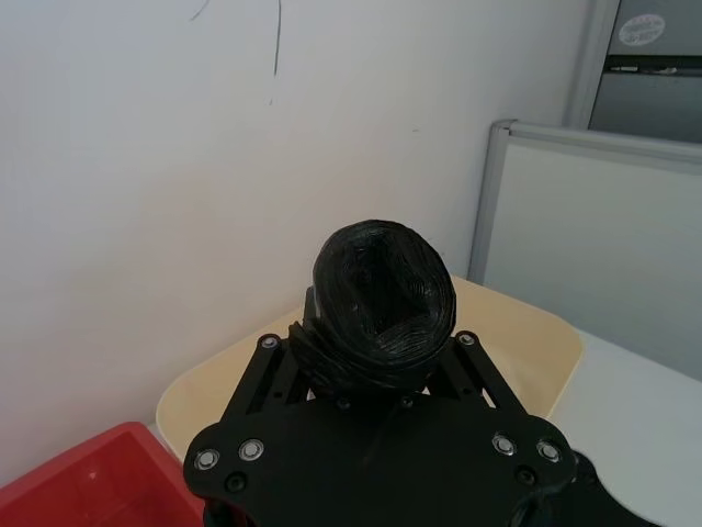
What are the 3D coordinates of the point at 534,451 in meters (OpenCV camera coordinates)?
(0.046, 0.046, 0.105)

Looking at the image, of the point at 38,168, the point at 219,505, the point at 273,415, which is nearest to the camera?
the point at 219,505

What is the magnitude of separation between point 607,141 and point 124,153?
0.68m

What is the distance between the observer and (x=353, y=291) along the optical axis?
12.9 cm

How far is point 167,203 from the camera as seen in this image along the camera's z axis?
39.5 centimetres

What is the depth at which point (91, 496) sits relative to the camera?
342 mm

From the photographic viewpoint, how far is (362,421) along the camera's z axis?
115 mm

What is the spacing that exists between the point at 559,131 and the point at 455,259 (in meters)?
0.31

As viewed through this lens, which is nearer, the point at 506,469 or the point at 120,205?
the point at 506,469

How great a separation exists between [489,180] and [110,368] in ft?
2.37

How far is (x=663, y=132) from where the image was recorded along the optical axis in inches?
38.97

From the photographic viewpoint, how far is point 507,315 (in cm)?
57.1

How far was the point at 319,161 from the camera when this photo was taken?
1.703 feet

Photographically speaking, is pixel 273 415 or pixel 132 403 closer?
pixel 273 415

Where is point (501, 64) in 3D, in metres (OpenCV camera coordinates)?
(0.271, -0.355, 0.762)

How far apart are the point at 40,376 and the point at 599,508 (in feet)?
1.31

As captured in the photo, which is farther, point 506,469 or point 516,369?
point 516,369

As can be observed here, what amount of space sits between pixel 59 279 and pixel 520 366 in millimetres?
525

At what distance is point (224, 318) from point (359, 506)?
1.398 ft

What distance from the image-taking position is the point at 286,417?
11.6cm

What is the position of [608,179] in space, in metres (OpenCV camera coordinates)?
(0.421, -0.137, 0.695)

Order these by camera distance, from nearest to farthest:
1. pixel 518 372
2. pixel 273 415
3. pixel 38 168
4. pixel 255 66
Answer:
1. pixel 273 415
2. pixel 38 168
3. pixel 255 66
4. pixel 518 372

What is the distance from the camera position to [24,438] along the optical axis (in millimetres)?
354
